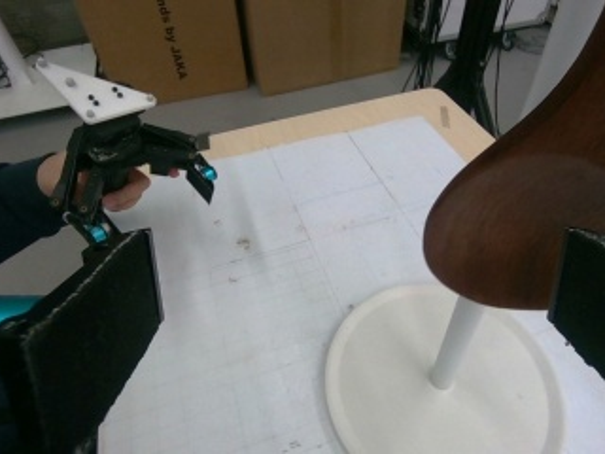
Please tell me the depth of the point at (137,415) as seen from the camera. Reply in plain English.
37.1 cm.
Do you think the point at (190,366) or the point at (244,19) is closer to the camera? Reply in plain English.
The point at (190,366), it seems.
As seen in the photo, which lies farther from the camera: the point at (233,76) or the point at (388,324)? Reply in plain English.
the point at (233,76)
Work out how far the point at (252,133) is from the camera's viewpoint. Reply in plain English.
That's 68.7 cm.
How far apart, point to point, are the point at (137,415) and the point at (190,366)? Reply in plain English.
Best guess: 6.0 cm.
